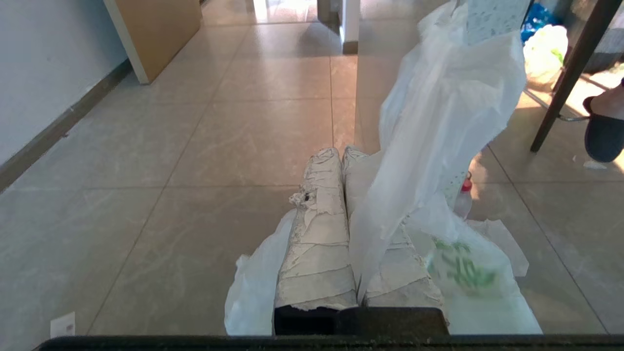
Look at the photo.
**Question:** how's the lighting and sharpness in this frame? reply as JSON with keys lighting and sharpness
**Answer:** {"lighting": "daylight, with bright reflections on the floor", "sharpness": "slightly soft"}

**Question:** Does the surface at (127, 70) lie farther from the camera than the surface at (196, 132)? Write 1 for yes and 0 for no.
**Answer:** 1

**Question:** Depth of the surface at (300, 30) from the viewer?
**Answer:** about 2.32 m

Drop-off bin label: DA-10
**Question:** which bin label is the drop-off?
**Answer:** DA-10

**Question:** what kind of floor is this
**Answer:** Shiny grey tiles

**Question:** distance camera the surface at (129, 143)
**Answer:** about 1.34 m

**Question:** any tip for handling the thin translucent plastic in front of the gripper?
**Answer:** Pinch a bunched-up fold and lift slowly, since thin plastic can slip or tear.

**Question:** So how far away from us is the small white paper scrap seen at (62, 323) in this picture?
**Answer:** about 0.77 m

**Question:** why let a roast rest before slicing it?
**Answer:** Resting helps the meat hold on to its juices, so less runs out when you cut it.

